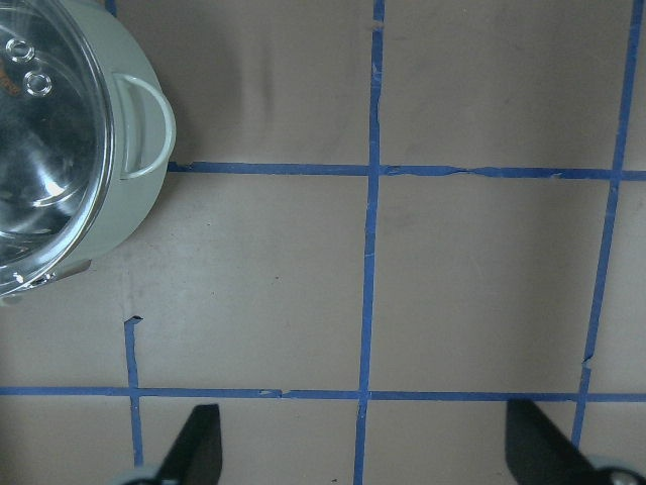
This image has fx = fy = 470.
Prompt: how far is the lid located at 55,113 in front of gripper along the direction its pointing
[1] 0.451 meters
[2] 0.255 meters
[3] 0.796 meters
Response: 2

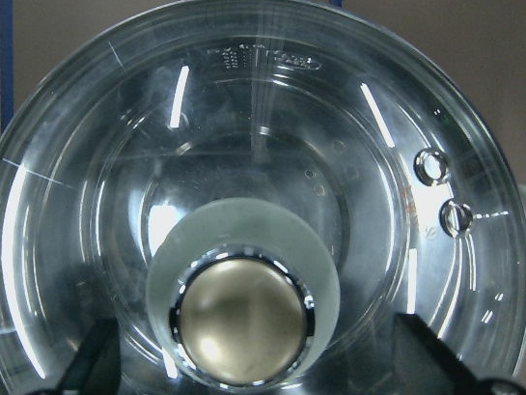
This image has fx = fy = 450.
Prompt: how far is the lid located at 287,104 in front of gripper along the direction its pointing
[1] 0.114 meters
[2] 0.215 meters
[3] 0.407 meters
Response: 1

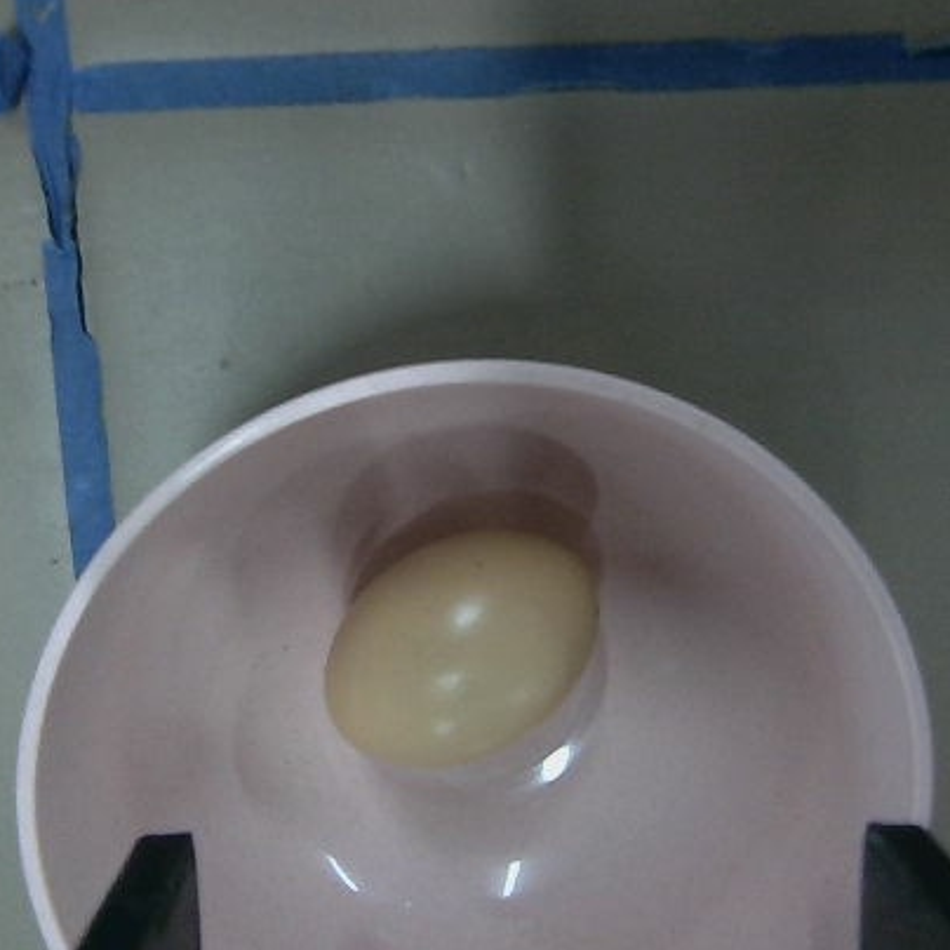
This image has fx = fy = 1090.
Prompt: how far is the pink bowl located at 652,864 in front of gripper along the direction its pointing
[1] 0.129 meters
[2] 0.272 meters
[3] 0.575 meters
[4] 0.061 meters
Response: 4

